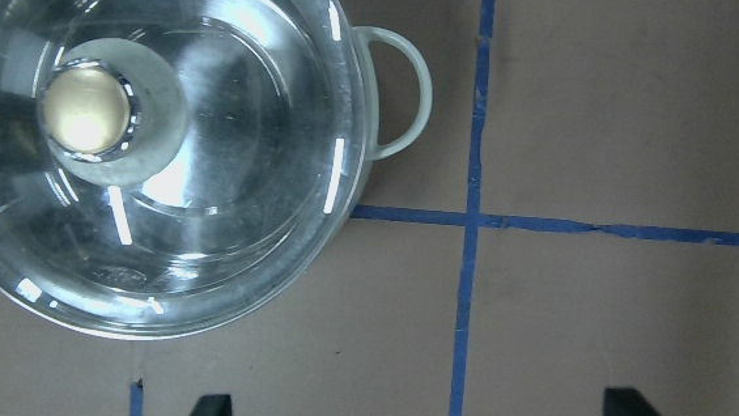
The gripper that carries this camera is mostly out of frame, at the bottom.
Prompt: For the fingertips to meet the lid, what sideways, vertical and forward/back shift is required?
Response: 11.1cm to the left, 7.5cm up, 13.1cm forward

